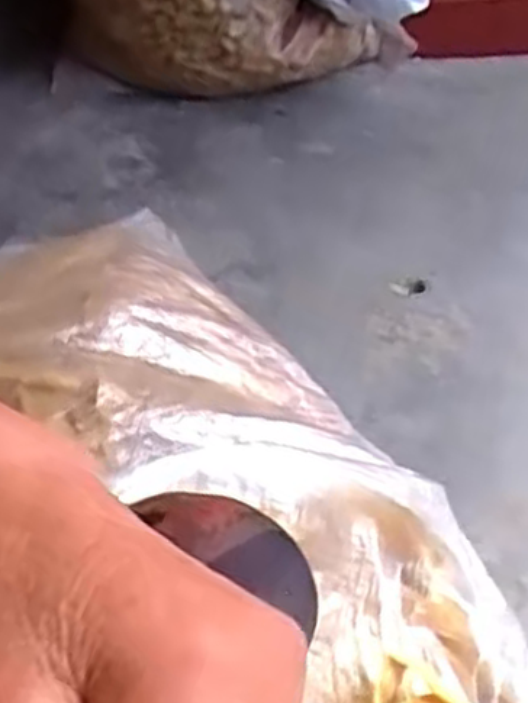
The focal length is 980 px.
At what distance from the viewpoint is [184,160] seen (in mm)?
1249

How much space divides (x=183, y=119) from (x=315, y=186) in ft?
0.901

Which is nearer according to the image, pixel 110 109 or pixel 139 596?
pixel 139 596

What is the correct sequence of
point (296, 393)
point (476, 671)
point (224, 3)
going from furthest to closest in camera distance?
1. point (224, 3)
2. point (296, 393)
3. point (476, 671)

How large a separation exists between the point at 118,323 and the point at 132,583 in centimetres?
65.2

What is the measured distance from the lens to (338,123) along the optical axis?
136.6 cm

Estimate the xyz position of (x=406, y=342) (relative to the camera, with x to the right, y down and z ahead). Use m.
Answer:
(0.148, -0.010, 1.034)

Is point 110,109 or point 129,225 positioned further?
point 110,109

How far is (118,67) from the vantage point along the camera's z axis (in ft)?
4.372

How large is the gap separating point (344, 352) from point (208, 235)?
0.794 feet

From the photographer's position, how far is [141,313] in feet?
2.795

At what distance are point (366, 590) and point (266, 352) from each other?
25.2 cm

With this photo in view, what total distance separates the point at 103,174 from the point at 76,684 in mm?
1115

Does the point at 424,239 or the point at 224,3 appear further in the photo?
the point at 224,3

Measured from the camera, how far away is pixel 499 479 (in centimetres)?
91.2

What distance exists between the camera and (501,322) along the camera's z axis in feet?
3.652

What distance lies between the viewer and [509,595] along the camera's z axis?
2.710ft

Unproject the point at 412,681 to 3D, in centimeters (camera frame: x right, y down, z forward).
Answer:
(10.0, 22.3, 69.0)

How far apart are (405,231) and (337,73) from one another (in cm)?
38.8

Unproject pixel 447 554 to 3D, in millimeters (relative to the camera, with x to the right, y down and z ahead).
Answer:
(144, 159, 796)

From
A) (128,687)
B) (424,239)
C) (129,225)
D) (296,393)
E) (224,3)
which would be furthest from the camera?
(224,3)

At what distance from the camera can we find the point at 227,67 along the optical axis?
52.26 inches

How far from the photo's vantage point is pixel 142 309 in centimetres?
85.5
